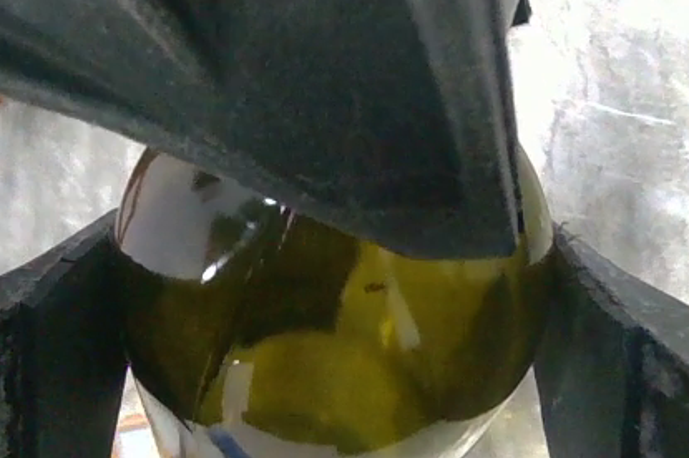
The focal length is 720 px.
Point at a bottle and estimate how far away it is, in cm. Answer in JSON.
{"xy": [329, 355], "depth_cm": 9.8}
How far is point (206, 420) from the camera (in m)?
0.100
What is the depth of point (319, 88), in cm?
5.9
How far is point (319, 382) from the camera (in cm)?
9.8
